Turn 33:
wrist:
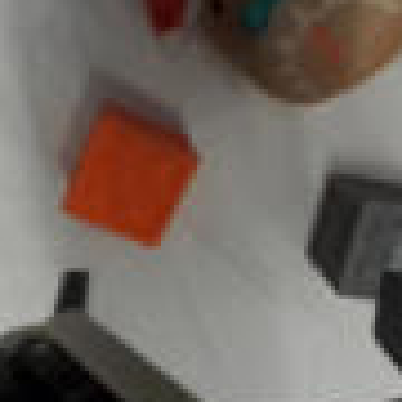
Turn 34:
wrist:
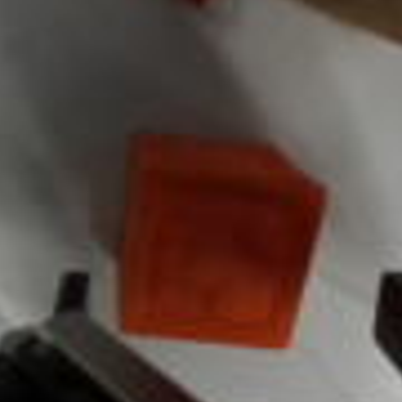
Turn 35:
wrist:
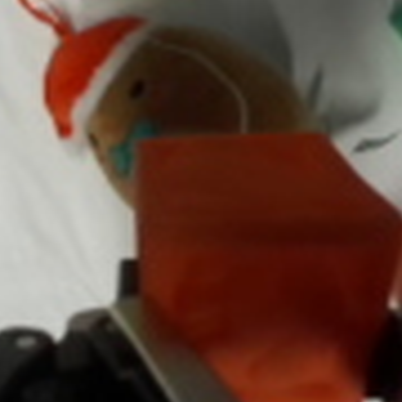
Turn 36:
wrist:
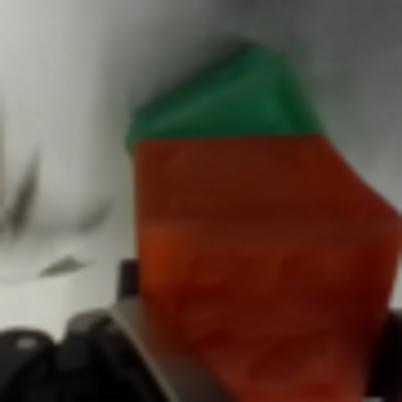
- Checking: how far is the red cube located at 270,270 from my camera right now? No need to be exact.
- 0.12 meters
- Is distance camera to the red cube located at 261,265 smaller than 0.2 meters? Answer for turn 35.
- yes
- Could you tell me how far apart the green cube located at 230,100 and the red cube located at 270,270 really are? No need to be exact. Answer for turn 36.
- 0.06 meters
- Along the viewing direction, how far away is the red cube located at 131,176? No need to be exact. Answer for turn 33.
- 0.28 meters
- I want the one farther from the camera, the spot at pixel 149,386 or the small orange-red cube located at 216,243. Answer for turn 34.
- the small orange-red cube located at 216,243
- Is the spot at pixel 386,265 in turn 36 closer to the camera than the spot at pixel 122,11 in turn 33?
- yes
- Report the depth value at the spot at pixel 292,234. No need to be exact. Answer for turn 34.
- 0.17 meters
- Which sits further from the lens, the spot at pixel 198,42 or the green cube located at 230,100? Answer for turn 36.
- the spot at pixel 198,42
